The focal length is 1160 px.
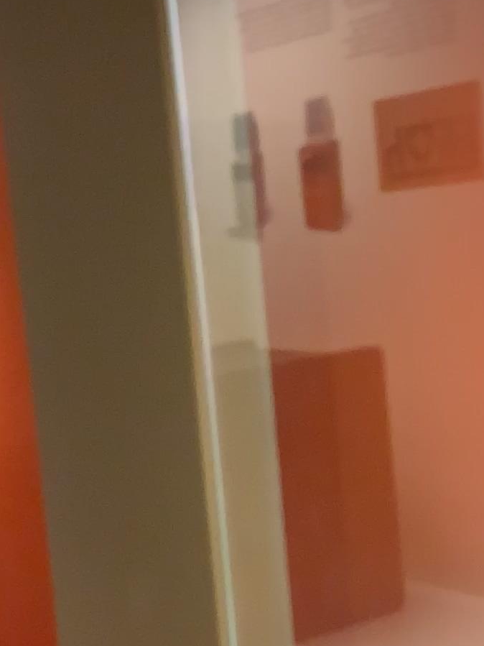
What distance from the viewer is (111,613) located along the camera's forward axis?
7.27 ft

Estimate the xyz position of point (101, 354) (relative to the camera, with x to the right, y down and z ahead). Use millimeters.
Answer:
(-254, 57, 2139)

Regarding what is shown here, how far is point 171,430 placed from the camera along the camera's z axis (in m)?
2.02

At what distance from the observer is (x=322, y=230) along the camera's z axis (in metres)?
1.04

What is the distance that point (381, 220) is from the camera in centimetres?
172

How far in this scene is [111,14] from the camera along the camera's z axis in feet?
6.53

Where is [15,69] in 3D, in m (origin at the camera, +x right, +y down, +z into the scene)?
(-0.43, -0.49, 2.26)

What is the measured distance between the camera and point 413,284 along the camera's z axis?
1.73 meters

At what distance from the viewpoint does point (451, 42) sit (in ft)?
5.25

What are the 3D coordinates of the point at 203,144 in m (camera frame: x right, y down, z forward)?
(-0.06, -0.30, 1.96)

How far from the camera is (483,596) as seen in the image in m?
1.68

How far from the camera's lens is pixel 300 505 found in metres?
2.00

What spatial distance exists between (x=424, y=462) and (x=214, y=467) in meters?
0.38
